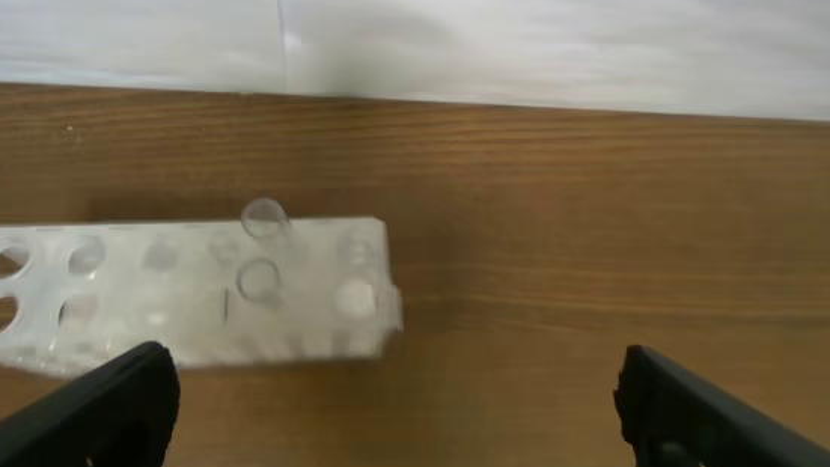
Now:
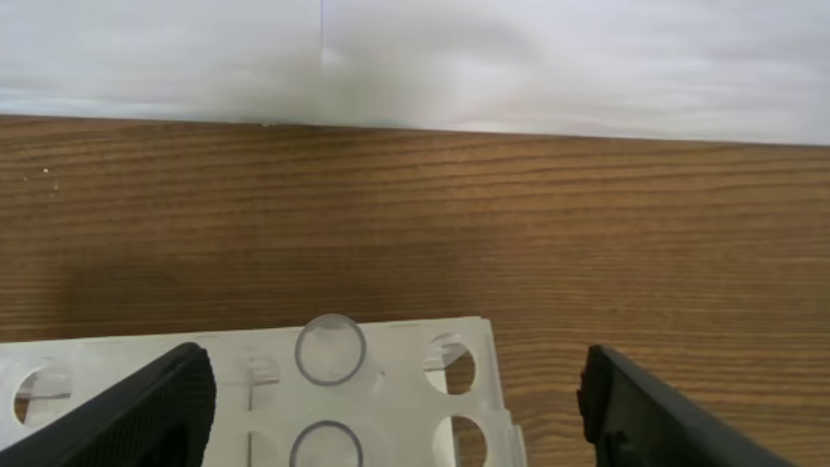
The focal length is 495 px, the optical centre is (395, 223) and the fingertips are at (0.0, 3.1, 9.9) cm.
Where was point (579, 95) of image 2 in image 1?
[493, 72]
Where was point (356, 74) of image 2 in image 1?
[313, 55]
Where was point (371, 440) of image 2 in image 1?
[287, 278]
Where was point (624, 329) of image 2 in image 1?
[519, 254]
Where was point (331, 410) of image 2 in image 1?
[262, 253]
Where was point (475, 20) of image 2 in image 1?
[401, 14]
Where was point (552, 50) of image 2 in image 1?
[465, 37]
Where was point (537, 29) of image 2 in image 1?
[450, 21]
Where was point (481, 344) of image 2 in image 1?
[376, 237]
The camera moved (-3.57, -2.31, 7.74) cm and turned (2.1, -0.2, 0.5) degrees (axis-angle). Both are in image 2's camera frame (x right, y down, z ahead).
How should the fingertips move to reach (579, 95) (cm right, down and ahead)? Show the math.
Same point in image 1: (493, 72)
Lens distortion: small
Without the rotation = (493, 72) rotated by (-2.1, 0.2, -0.5) degrees = (493, 91)
Disparity in x = 493 − 579 = -86 px
Pixels from centre = 493 − 395 = 98 px
Depth = (focal length × move right − pixels from centre × move ahead) / disparity = (495 × (-3.57) − 98 × 7.74) / (-86) = (-1767.15 − 758.52) / (-86) = -2525.67 / (-86) = 29.4 cm
Right of the camera = (x − centre x) × depth / focal length = (579 − 395) × 29.4 / 495 = 10.9 cm
Down from the camera = (y − centre y) × depth / focal length = (95 − 223) × 29.4 / 495 = -7.6 cm
Offset = (right, down, depth) − fingertips = (10.9, -7.6, 29.4) − (0.0, 3.1, 9.9) = (10.9, -10.7, 19.5) cm
Between the fingers? no
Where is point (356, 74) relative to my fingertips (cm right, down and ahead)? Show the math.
Same point in image 1: (313, 55)
Lens distortion: small
Without the rotation = (313, 55) rotated by (-2.1, 0.2, -0.5) degrees = (314, 76)
Disparity in x = 314 − 356 = -42 px
Pixels from centre = 314 − 395 = -81 px
Depth = (focal length × move right − pixels from centre × move ahead) / disparity = (495 × (-3.57) − (-81) × 7.74) / (-42) = (-1767.15 − (-626.94)) / (-42) = -1140.21 / (-42) = 27.1 cm
Right of the camera = (x − centre x) × depth / focal length = (356 − 395) × 27.1 / 495 = -2.1 cm
Down from the camera = (y − centre y) × depth / focal length = (74 − 223) × 27.1 / 495 = -8.2 cm
Offset = (right, down, depth) − fingertips = (-2.1, -8.2, 27.1) − (0.0, 3.1, 9.9) = (-2.1, -11.3, 17.2) cm
Between the fingers? no
